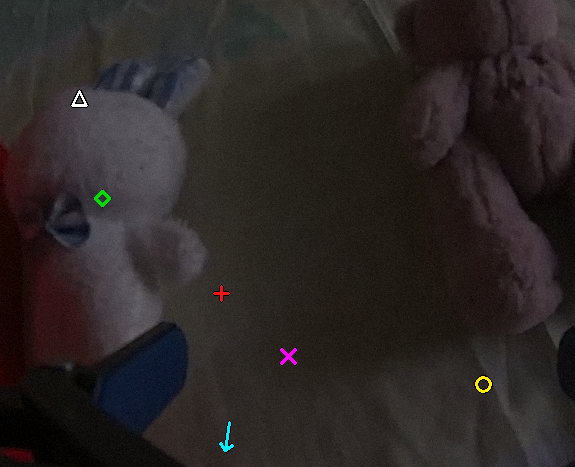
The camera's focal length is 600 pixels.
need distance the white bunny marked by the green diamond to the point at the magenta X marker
9.2 cm
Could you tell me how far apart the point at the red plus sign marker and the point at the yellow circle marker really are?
11.1 cm
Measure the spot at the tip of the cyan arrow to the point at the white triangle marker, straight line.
14.6 cm
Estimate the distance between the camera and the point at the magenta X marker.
22.8 cm
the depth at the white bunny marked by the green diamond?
22.1 cm
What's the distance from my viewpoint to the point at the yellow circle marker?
20.3 cm
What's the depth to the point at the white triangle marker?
22.4 cm
